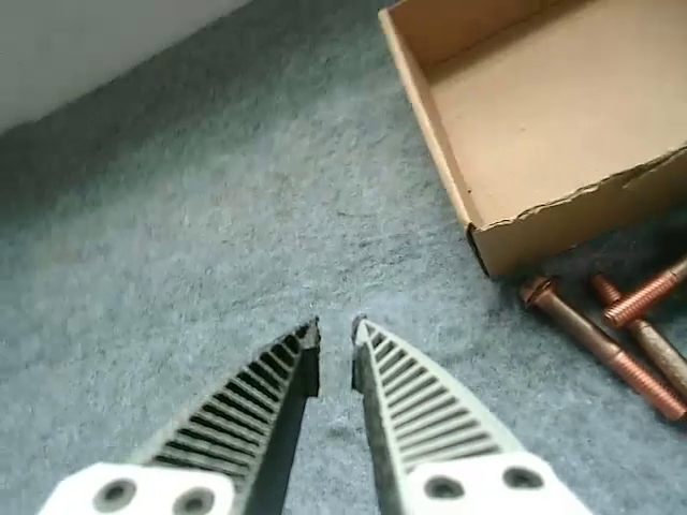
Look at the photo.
The estimated depth of pixel x=246, y=16 from the camera is 421 millimetres.
From the lens, pixel x=289, y=146 is about 334 millimetres away.
The photo places pixel x=155, y=34 at a depth of 452 millimetres.
